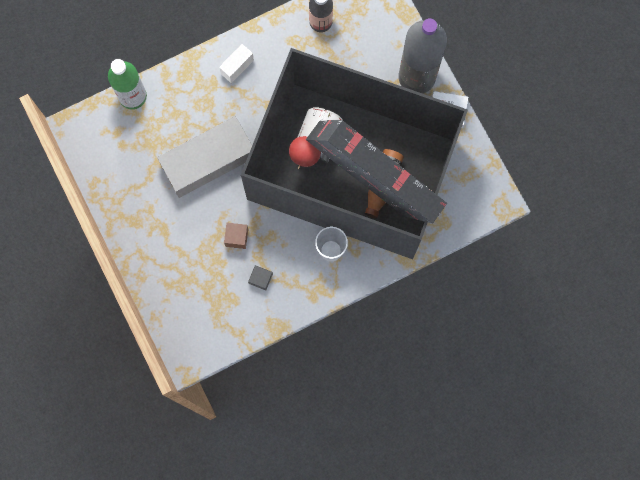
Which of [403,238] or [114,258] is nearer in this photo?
[403,238]

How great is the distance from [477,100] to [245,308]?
140.2 centimetres

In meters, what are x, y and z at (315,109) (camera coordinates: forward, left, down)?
(2.585, 0.010, -0.292)

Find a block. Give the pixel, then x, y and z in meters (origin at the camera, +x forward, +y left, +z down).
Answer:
[236, 63], at (2.644, 0.191, -0.404)

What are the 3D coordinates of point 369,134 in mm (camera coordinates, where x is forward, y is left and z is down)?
(2657, -114, -243)

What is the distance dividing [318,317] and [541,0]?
1655mm

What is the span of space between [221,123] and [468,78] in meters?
1.303

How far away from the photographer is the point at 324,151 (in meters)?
2.465

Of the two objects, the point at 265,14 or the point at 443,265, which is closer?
the point at 265,14

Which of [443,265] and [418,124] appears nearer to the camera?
[418,124]

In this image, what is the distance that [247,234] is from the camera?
2.606 m

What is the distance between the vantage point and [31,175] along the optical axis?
11.840 feet

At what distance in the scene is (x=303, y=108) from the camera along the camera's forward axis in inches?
105.10

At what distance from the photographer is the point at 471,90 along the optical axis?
3.666m

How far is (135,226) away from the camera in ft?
8.584

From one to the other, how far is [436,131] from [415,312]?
1005mm

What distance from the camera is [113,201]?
262.8 centimetres

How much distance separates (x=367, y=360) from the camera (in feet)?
11.464
